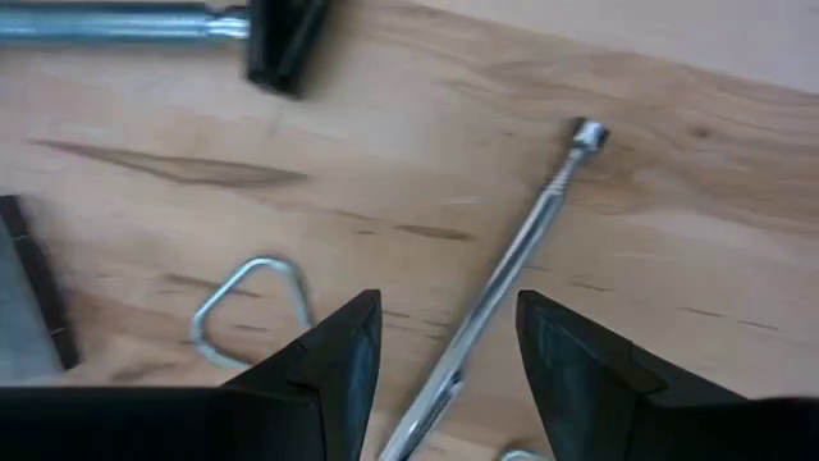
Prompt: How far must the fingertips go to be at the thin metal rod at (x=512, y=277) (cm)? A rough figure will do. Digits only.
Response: 3

